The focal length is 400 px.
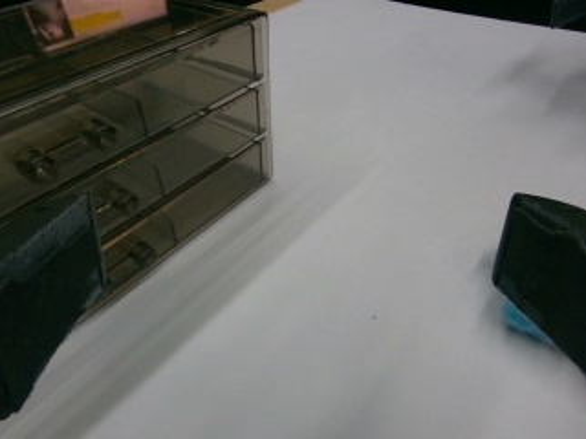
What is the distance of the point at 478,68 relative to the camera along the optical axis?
1.332 feet

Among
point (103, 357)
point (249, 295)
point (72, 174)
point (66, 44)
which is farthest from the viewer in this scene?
point (66, 44)

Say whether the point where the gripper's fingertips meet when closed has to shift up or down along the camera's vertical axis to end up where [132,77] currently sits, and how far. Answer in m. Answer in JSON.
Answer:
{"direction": "up", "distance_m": 0.059}

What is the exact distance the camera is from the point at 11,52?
21.2 cm

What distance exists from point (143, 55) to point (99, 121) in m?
0.032

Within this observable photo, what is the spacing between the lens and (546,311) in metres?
0.075

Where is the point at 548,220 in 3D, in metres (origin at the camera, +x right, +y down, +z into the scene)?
(0.046, 0.000, 0.074)

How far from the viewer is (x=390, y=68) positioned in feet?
1.338

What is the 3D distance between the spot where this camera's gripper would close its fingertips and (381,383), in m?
0.094

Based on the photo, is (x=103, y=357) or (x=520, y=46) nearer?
(x=103, y=357)

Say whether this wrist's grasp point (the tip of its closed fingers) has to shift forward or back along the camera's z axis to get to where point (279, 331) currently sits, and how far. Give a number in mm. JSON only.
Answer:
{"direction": "forward", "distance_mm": 73}

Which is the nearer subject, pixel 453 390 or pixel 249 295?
pixel 453 390

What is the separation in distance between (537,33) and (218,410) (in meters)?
0.535

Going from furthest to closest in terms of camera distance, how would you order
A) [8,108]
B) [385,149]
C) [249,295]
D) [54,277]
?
[385,149]
[249,295]
[8,108]
[54,277]

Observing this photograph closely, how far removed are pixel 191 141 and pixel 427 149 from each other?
0.184 metres

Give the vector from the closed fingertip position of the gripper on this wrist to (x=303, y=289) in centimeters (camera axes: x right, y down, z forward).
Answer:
(0.2, 3.4, 9.1)

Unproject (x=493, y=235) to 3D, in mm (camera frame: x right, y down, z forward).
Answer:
(115, 9, 235)

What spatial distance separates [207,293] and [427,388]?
109mm

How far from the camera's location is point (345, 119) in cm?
33.0

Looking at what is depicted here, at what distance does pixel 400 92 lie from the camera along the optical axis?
36.7 cm

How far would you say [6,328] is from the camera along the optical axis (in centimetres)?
5.8

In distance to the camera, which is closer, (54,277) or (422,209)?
(54,277)

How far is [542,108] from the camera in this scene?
0.345 metres

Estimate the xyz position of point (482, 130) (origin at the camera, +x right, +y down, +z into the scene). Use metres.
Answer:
(0.148, -0.070, 0.319)

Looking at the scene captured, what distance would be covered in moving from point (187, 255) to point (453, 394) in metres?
0.145

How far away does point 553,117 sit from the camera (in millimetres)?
333

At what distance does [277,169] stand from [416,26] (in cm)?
34.1
